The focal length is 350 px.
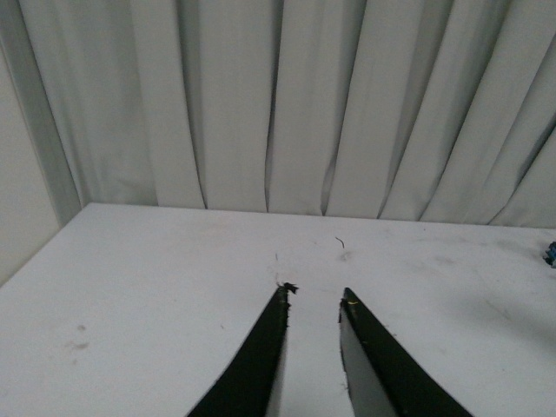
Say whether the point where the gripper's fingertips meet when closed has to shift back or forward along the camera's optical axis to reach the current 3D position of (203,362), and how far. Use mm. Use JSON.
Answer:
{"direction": "forward", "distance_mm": 306}

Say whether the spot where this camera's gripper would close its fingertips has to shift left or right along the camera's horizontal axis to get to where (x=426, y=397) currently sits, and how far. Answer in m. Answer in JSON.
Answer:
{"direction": "right", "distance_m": 0.018}

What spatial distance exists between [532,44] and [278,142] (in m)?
0.39

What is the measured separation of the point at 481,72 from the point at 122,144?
609 millimetres

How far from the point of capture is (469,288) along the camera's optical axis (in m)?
0.54

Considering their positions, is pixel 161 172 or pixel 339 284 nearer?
pixel 339 284

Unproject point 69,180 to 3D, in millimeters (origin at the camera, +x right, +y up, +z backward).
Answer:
(-385, 60, -632)

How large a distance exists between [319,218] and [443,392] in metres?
0.63

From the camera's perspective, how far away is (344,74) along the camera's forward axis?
52.4 cm

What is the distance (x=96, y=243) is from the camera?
23.30 inches

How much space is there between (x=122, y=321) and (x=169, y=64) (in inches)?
14.53

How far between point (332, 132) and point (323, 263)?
0.717ft

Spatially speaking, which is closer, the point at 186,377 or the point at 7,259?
the point at 186,377

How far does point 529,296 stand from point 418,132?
0.31 metres

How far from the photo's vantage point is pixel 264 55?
50.3 centimetres

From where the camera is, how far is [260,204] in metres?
0.68

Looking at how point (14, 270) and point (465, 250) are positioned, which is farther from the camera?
point (465, 250)

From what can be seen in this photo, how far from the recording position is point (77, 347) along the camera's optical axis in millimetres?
417

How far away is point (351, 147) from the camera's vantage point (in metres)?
0.59

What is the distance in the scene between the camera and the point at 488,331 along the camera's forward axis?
47.1 centimetres

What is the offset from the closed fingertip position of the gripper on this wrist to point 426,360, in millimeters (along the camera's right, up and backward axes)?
(174, -161, -326)

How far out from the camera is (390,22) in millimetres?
467

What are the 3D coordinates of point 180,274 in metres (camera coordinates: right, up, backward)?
(-0.153, -0.096, -0.537)

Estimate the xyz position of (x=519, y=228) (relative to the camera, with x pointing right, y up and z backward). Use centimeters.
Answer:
(48.8, -3.2, -69.4)

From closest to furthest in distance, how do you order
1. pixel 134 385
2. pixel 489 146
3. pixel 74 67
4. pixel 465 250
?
pixel 134 385
pixel 74 67
pixel 489 146
pixel 465 250

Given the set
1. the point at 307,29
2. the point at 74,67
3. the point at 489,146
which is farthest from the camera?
the point at 489,146

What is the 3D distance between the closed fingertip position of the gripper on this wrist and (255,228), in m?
0.55
